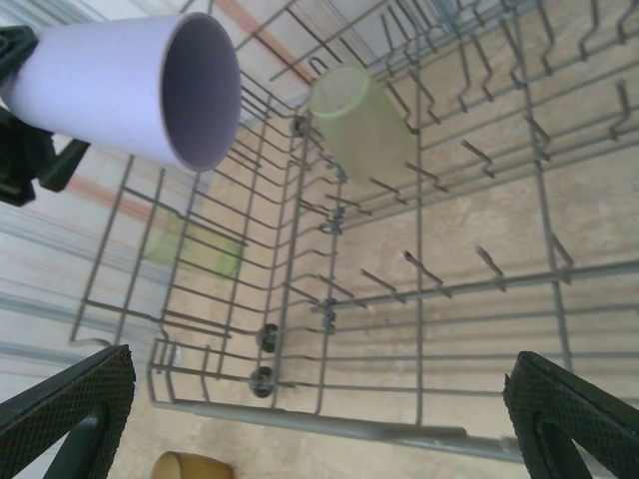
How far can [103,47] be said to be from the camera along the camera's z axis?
20.2 centimetres

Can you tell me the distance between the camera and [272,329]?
0.49 metres

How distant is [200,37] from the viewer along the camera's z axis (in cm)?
22.7

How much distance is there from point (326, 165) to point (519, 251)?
0.30 m

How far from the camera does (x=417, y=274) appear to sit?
388 millimetres

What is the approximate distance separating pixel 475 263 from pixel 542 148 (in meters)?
0.12

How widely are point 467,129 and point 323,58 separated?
31.6 cm

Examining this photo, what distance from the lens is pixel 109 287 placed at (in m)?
0.75

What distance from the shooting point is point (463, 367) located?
0.33 m

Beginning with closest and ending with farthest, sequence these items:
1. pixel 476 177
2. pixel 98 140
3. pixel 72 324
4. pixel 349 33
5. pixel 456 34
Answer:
pixel 98 140 < pixel 476 177 < pixel 456 34 < pixel 349 33 < pixel 72 324

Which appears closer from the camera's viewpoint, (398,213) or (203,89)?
(203,89)

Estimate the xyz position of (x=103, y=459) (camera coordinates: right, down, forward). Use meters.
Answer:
(-0.046, 0.048, 0.084)

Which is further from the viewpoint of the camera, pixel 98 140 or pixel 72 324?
pixel 72 324

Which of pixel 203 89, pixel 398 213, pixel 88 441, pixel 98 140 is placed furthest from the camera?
pixel 398 213

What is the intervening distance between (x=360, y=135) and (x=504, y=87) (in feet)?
0.59

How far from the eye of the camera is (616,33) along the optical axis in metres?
0.35

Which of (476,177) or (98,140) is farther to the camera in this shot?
(476,177)

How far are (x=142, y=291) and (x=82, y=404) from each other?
2.553ft

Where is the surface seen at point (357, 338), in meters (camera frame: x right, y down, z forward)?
(0.044, 0.109, 0.420)

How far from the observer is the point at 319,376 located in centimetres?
43.7

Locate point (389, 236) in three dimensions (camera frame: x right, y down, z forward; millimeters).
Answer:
(82, -1, 443)

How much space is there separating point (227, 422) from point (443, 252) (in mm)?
357

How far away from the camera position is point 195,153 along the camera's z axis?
0.24 meters
